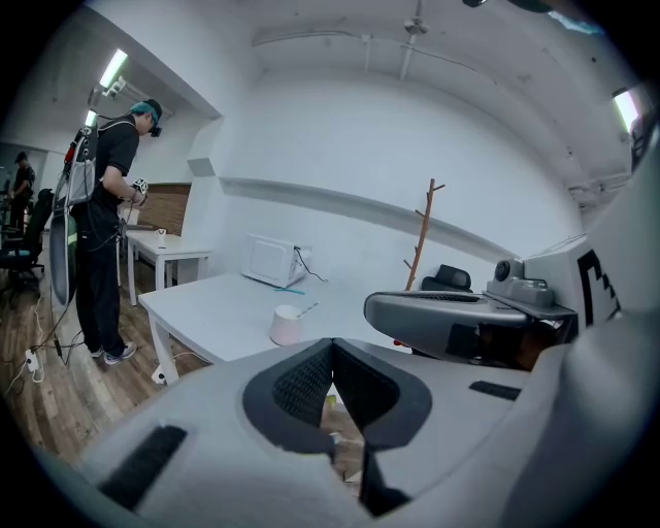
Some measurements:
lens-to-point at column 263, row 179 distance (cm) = 121.7
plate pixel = not in frame
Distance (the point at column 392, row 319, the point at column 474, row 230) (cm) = 161.6
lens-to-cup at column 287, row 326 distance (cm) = 38.0
